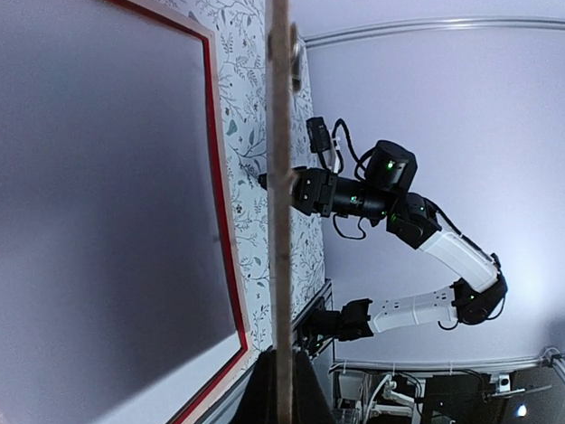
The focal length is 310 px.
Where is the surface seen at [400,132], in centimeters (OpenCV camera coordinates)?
(32.8, -22.1, 79.8)

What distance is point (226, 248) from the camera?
38.8cm

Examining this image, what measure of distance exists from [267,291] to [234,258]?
0.128 metres

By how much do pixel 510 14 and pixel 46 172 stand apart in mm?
1075

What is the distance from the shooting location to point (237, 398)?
14.90 inches

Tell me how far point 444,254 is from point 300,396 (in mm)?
475

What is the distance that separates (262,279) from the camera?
1.589ft

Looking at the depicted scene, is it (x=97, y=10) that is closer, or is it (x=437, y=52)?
(x=97, y=10)

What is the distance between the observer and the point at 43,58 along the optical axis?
0.522 feet

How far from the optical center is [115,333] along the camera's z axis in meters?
0.219

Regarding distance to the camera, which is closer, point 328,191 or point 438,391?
point 328,191

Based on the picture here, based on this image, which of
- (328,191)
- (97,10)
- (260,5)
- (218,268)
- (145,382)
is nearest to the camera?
(97,10)

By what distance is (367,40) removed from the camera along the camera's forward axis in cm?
80.6

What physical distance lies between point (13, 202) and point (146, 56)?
193 millimetres

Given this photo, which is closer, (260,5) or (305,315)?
(260,5)

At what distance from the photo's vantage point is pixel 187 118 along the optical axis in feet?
1.072

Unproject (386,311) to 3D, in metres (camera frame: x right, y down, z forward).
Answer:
(0.221, 0.212, 0.609)

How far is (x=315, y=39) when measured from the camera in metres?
0.833

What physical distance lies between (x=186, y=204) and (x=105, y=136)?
122 mm

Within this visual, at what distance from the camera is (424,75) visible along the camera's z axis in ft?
2.483

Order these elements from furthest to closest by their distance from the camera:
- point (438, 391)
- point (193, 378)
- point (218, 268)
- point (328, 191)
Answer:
point (438, 391)
point (328, 191)
point (218, 268)
point (193, 378)

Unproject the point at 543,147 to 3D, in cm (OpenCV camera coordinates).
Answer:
(74.2, -17.9, 64.4)

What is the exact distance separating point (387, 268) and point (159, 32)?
78.7 cm
